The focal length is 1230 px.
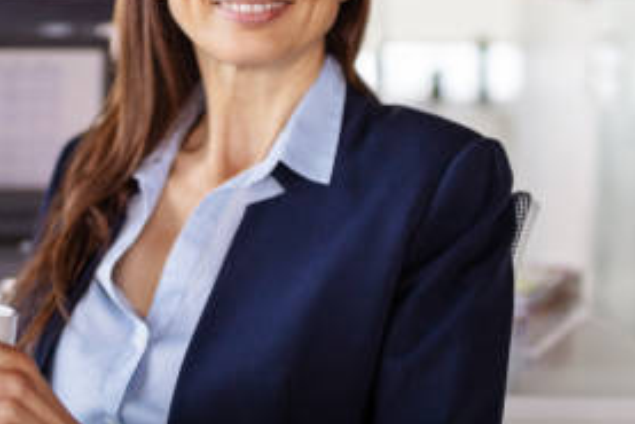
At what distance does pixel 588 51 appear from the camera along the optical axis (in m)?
4.80

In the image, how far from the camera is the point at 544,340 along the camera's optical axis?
1.72m

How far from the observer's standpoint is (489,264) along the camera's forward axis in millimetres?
1073

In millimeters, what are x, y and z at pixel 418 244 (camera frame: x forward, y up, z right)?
(1071, -28, 85)

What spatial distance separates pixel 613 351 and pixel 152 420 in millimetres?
901

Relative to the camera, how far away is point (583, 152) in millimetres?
4907

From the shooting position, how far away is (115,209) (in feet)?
4.31

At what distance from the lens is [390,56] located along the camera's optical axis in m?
5.23

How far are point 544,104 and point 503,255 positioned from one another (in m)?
4.29

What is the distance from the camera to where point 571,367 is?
5.62 feet

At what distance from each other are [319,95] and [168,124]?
0.22m

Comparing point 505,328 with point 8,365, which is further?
point 505,328

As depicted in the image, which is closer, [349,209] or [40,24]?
[349,209]

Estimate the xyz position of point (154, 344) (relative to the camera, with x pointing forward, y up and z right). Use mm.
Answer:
(1149, -125, -153)

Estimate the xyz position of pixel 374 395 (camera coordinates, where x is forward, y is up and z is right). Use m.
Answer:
(1.09, -0.16, 0.05)

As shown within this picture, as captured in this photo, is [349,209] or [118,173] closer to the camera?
[349,209]

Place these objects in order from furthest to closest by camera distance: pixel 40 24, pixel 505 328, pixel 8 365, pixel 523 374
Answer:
pixel 40 24 → pixel 523 374 → pixel 505 328 → pixel 8 365

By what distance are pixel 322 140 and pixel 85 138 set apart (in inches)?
13.8

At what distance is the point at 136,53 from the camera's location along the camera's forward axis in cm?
134

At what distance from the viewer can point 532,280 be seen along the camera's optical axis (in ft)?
5.96

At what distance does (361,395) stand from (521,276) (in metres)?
0.79

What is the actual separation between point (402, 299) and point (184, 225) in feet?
0.88

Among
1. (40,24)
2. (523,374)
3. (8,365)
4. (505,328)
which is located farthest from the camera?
(40,24)
